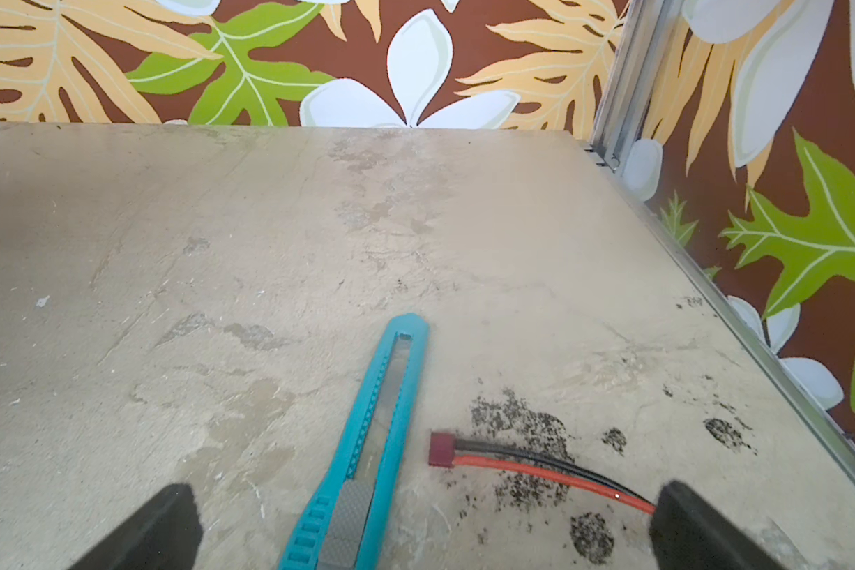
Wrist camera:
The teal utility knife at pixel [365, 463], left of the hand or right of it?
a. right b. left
b

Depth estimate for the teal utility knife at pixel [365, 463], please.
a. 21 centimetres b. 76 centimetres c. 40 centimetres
a

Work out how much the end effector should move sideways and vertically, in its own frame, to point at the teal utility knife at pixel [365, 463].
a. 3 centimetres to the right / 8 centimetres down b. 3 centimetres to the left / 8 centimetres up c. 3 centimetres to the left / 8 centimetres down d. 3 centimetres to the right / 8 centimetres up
c

